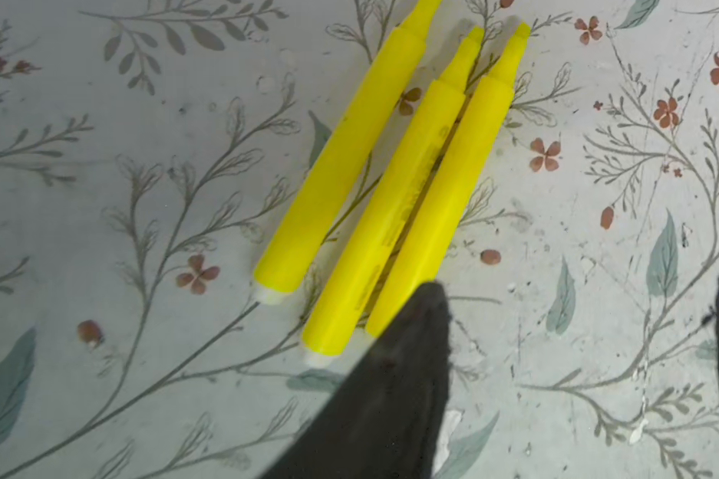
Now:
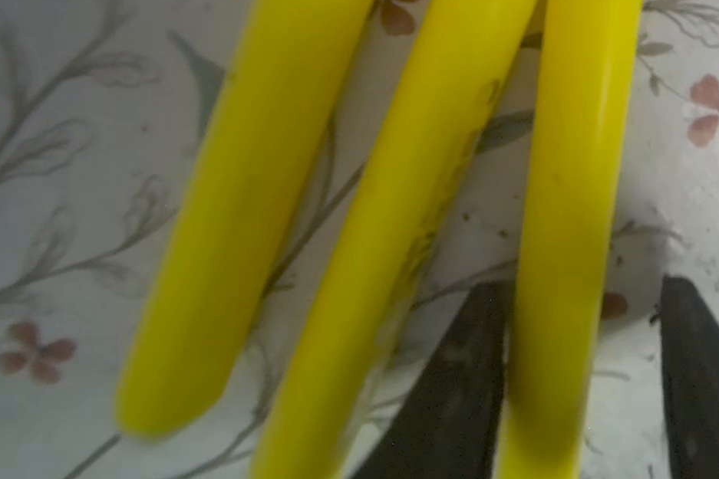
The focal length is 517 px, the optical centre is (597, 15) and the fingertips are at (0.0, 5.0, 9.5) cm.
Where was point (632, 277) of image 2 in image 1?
[503, 240]
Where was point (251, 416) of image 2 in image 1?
[298, 320]
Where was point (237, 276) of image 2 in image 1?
[311, 235]
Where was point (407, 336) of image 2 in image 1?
[387, 272]
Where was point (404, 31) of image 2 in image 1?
[408, 113]
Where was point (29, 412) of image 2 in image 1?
[181, 313]
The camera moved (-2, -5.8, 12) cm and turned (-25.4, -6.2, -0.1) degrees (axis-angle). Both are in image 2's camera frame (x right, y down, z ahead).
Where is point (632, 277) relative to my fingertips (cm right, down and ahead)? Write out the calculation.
Same point in image 1: (503, 240)
Lens distortion: small
With the camera's turn undone = (503, 240) rotated by (25.4, 6.2, 0.1) degrees = (566, -3)
Parallax in y = -3 - 277 = -280 px
Pixels from centre = -3 - 15 = -18 px
Depth = (focal length · move down - pixels from centre · move ahead) / parallax = (517 · (-5.8) - (-18) · 12) / (-280) = (-2998.6 - (-216)) / (-280) = -2782.6 / (-280) = 9.9 cm
Right of the camera ≈ 0.7 cm
Down from the camera ≈ 4.7 cm
Offset = (right, down, depth) - fingertips = (0.7, 4.7, 9.9) - (0.0, 5.0, 9.5) = (0.7, -0.3, 0.4) cm
Between the fingers? maybe
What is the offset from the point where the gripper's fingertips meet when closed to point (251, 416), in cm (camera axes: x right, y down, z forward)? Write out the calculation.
Same point in image 1: (298, 320)
Lens distortion: small
With the camera's turn undone = (298, 320) rotated by (25.4, 6.2, 0.1) degrees = (402, 54)
Parallax in y = 54 - 416 = -362 px
Pixels from centre = 54 - 15 = 39 px
Depth = (focal length · move down - pixels from centre · move ahead) / parallax = (517 · (-5.8) - 39 · 12) / (-362) = (-2998.6 - 468) / (-362) = -3466.6 / (-362) = 9.6 cm
Right of the camera ≈ -6.4 cm
Down from the camera ≈ 7.0 cm
Offset = (right, down, depth) - fingertips = (-6.4, 7.0, 9.6) - (0.0, 5.0, 9.5) = (-6.4, 2.0, 0.1) cm
Between the fingers? no
